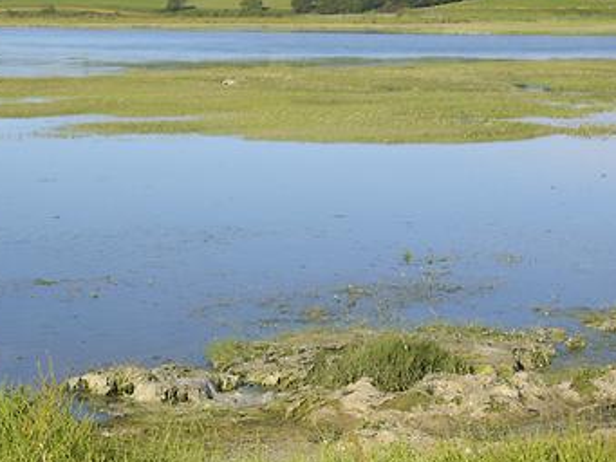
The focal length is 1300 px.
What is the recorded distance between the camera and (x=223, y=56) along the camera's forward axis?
185 ft

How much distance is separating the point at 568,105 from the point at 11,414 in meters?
28.3

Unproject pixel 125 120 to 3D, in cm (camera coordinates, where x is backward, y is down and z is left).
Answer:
(-2908, -249, 408)

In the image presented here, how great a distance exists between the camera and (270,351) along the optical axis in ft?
37.1

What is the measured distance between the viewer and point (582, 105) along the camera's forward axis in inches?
1313

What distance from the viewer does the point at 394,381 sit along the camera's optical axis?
10.4 m

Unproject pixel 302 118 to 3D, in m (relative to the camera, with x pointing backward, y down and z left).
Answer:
(-29.50, -2.51, 0.15)

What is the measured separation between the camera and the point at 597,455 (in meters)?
6.52

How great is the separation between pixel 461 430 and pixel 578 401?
1569 millimetres

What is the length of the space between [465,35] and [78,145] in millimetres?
60817

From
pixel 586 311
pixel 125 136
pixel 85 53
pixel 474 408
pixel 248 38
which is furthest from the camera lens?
pixel 248 38

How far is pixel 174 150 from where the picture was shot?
2419 centimetres

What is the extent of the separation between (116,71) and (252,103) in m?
13.8

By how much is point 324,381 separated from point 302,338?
1.41 metres

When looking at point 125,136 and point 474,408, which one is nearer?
point 474,408

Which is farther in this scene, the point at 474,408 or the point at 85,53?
the point at 85,53

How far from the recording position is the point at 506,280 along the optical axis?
14549 millimetres

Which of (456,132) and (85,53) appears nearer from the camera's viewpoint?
(456,132)

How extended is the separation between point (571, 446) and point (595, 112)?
85.1 feet

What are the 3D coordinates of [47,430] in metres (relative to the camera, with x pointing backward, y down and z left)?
(-5.59, 0.88, 1.14)

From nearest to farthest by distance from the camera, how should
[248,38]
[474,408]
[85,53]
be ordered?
[474,408] → [85,53] → [248,38]

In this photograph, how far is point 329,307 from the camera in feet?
42.7

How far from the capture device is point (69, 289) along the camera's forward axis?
13361 millimetres
